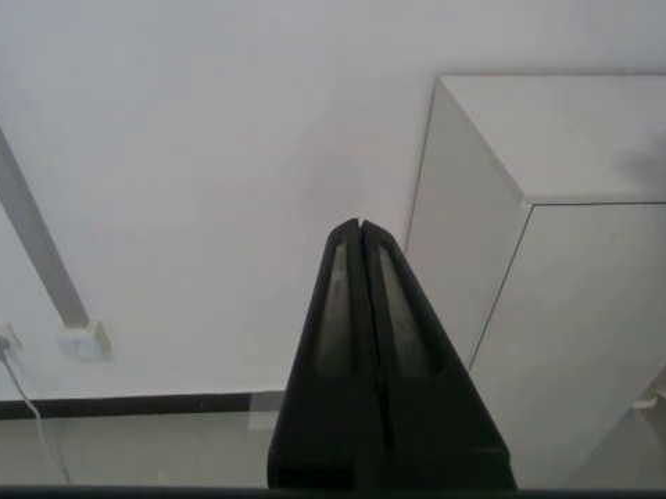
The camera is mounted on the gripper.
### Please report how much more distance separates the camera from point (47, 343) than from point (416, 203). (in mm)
171 mm

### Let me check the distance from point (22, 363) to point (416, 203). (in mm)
879 mm

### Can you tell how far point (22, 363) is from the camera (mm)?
949 mm

